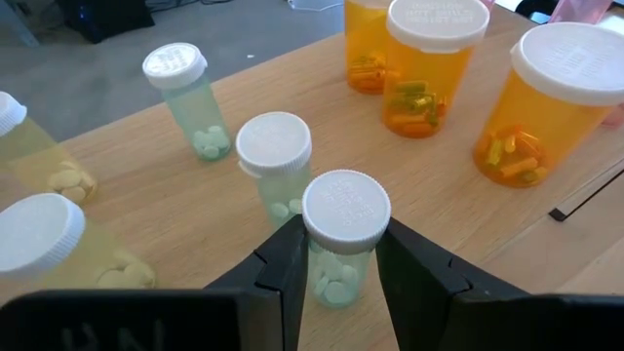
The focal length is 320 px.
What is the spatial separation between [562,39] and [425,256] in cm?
12.2

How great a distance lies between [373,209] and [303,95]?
133 mm

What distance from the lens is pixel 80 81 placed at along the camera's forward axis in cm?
183.9

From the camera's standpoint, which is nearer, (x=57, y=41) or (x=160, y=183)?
(x=160, y=183)

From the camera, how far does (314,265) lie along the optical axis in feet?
0.355

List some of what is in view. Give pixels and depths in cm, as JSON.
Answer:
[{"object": "white ribbed cap", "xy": [343, 239], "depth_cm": 9.1}]

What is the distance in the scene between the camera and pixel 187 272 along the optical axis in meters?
0.138

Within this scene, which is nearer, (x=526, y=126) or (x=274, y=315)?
(x=274, y=315)

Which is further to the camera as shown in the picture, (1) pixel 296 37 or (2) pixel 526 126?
(1) pixel 296 37

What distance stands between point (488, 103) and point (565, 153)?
65 millimetres

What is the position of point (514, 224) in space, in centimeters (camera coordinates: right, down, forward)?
(9.5, 2.2, 14.9)

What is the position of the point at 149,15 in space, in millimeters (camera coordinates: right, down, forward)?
(-1170, -1161, 2216)

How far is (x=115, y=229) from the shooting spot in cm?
15.2

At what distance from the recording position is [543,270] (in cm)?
27.7

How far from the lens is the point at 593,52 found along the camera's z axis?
12.4 cm

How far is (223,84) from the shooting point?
218mm

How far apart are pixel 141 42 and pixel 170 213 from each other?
7.799 ft

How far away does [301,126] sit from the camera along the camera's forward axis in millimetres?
112
